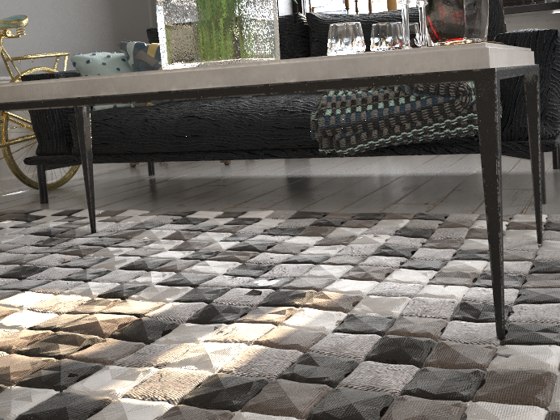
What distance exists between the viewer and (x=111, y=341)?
53.4 inches

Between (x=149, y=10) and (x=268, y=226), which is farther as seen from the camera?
(x=149, y=10)

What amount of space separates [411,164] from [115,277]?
214 cm

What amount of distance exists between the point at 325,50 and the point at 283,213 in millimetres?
1000

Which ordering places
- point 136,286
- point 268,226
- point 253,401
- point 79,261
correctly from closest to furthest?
1. point 253,401
2. point 136,286
3. point 79,261
4. point 268,226

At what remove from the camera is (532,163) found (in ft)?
5.82

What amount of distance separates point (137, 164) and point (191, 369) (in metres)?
3.61

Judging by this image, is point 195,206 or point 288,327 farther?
point 195,206

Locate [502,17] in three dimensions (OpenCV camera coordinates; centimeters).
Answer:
(95, -82, 294)

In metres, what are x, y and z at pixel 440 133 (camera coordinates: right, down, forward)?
(0.54, -0.25, 2.37)

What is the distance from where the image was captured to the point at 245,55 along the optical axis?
161 cm

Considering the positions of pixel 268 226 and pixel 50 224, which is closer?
pixel 268 226

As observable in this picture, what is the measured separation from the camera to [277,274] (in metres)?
1.73

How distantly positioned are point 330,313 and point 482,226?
806mm

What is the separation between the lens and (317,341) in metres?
1.27

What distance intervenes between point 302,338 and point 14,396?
46cm

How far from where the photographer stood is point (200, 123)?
2819 mm

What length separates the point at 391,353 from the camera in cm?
118

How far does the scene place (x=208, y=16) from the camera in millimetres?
1607

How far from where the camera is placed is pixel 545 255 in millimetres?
1672

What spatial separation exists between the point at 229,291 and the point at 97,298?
304 millimetres

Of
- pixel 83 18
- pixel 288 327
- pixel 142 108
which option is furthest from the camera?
pixel 83 18

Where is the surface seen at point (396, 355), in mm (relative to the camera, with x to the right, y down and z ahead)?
(186, 230, 1167)
